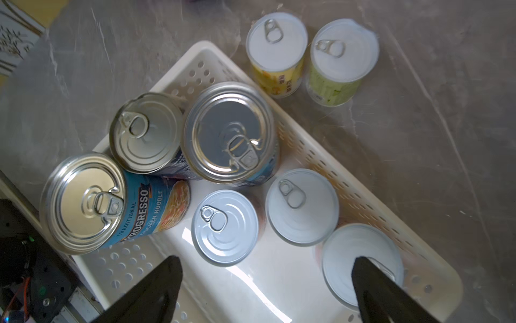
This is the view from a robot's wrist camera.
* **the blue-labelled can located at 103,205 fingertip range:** 0.159 m.
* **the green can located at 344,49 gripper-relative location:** Right by 0.091 m; up by 0.103 m; forward by 0.178 m.
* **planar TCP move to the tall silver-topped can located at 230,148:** Left by 0.030 m; up by 0.029 m.
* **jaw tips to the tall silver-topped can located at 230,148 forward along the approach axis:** 0.081 m.
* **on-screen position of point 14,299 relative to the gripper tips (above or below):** Below.
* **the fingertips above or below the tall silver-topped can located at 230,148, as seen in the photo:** Below.
